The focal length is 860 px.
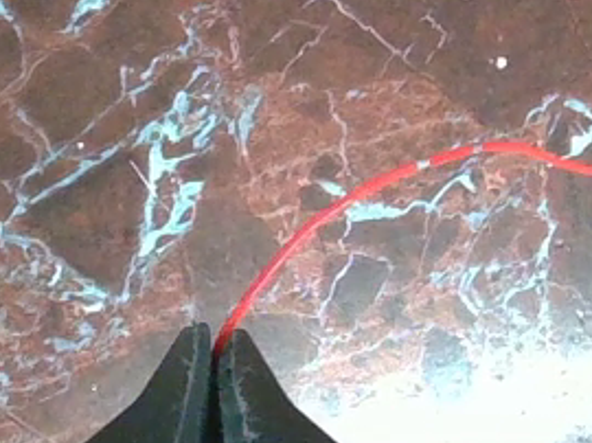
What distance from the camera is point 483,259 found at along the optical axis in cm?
29.1

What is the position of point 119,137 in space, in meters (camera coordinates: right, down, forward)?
(-0.055, -0.026, 0.263)

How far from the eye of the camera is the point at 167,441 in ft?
0.297

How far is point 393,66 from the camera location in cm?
28.1

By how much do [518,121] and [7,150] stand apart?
0.165 metres

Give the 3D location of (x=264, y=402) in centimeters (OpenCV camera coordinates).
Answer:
(-0.4, 2.2, 10.5)

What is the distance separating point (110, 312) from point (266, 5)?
10.8 centimetres

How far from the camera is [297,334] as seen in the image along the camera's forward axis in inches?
10.95

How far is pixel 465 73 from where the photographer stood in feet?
0.940

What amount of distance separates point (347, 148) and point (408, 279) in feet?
0.156

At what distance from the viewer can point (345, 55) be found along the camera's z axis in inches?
10.92

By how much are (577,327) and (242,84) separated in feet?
0.460

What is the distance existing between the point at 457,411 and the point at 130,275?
11.8 centimetres

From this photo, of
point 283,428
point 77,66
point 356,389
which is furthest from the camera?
point 356,389

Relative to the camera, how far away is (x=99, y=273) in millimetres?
263

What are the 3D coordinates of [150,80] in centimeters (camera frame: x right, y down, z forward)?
(-4.6, -4.4, 26.4)

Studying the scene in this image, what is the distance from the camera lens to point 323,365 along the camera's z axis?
0.280 meters

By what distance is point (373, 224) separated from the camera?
282 millimetres

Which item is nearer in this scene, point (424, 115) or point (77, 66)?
point (77, 66)

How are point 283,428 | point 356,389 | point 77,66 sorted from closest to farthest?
point 283,428
point 77,66
point 356,389

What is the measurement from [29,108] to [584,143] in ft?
0.597
